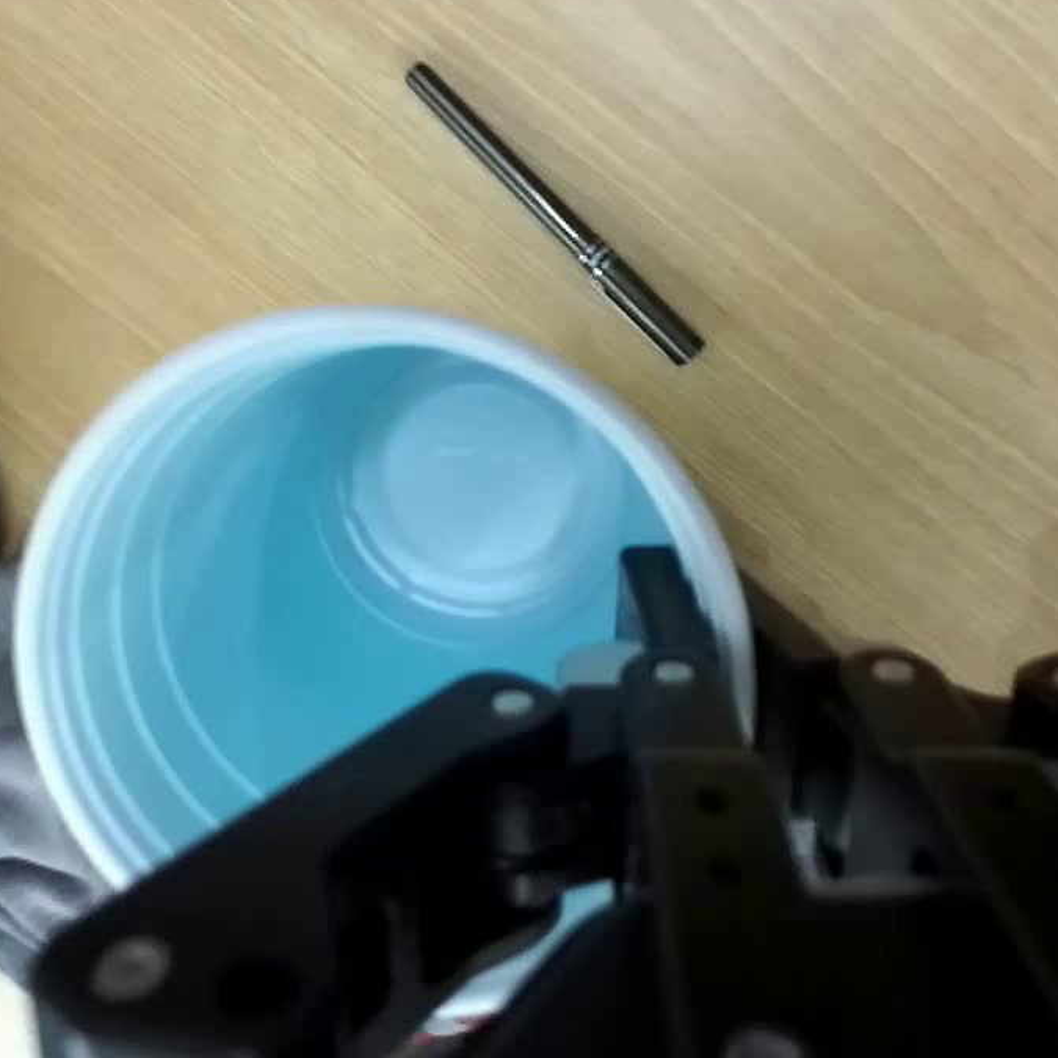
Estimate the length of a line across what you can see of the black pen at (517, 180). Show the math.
Physical span ~ 13.5 cm
Opposite edges: (409, 72), (693, 356)
Apparent span = sqrt((693 - 409)**2 + (356 - 72)**2) = 402 px
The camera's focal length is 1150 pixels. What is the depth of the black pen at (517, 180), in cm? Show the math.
Depth = focal length * physical span / apparent span = 1150 * 13.5 / 402 = 38.6 cm
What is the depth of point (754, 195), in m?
0.37
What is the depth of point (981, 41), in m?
0.34
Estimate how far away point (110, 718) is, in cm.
18.4
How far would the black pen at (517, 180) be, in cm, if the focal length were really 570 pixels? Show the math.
Depth = focal length * physical span / apparent span = 570 * 13.5 / 402 = 19.1 cm
